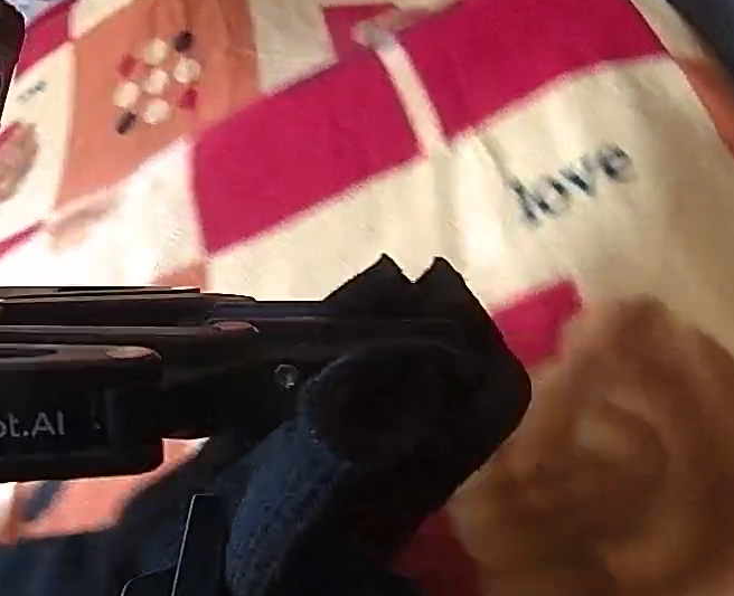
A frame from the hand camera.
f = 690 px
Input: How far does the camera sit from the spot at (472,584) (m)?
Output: 0.172m
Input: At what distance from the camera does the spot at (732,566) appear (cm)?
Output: 14.0cm
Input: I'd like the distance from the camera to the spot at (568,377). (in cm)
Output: 21.7cm
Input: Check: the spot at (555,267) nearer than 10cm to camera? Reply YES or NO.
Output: NO
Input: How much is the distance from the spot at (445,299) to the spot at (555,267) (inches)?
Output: 5.1in
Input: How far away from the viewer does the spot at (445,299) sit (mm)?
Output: 145mm
